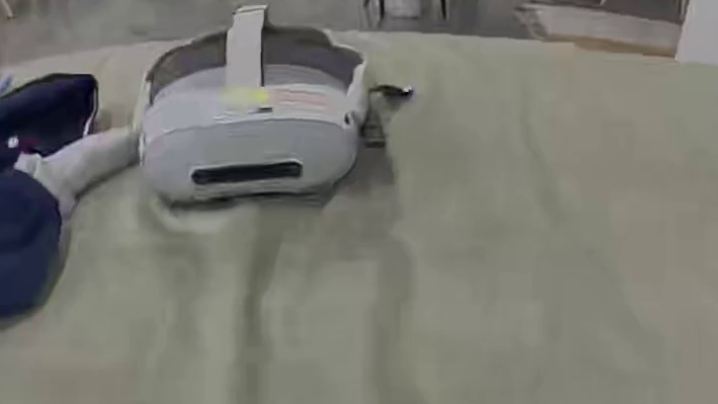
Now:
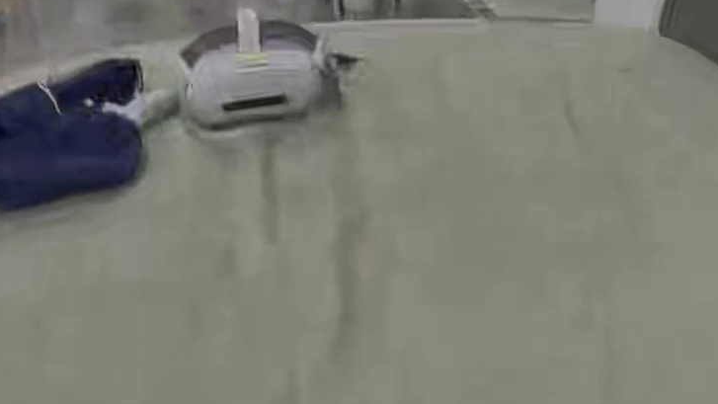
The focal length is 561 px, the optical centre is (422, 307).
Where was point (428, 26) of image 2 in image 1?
[488, 46]
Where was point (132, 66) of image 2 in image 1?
[86, 87]
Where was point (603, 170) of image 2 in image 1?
out of view
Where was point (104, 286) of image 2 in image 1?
out of view
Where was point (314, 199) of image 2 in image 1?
[333, 400]
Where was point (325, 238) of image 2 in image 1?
out of view
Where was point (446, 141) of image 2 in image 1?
[561, 269]
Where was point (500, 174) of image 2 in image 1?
[655, 352]
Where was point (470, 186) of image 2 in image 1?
[613, 382]
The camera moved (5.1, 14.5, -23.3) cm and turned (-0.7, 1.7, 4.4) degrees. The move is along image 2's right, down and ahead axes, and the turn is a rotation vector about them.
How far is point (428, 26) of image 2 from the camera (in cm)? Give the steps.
In image 1: (488, 46)
Lens distortion: too large to triangulate
Depth ~ 96.2 cm
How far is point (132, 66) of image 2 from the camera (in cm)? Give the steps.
In image 1: (86, 87)
Lens distortion: too large to triangulate
Depth ~ 68.6 cm
